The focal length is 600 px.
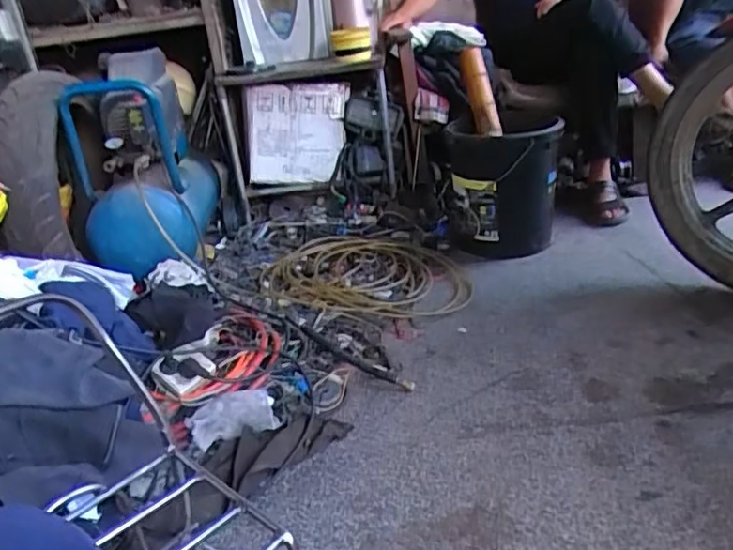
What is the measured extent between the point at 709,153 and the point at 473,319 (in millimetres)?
1102

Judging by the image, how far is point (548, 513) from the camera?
85.0 cm

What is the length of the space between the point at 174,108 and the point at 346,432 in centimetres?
111.4

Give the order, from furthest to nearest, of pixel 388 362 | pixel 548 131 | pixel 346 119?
pixel 346 119, pixel 548 131, pixel 388 362

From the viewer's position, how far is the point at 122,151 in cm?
145.0

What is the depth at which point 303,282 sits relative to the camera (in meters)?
1.45

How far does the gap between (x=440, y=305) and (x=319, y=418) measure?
44.8 centimetres

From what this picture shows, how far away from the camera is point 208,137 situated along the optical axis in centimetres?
189.4

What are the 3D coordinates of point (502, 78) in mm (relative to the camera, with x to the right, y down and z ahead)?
(415, -600, 1844)

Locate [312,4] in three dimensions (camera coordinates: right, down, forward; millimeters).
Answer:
(-158, -788, 1760)

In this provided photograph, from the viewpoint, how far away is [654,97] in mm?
1799

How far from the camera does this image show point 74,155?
145.1 cm

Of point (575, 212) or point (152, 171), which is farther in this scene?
point (575, 212)

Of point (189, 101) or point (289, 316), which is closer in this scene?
point (289, 316)

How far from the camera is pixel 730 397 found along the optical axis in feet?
3.34

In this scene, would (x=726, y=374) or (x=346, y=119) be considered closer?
(x=726, y=374)

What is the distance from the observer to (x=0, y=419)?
807 mm

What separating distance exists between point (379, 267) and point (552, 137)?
21.19 inches

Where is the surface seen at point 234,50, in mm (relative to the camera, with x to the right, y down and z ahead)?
(-416, -707, 1900)

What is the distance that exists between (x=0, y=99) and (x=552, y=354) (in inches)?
49.84

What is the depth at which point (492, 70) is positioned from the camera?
6.168 ft

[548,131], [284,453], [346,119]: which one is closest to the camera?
[284,453]

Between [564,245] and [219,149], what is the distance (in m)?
1.08
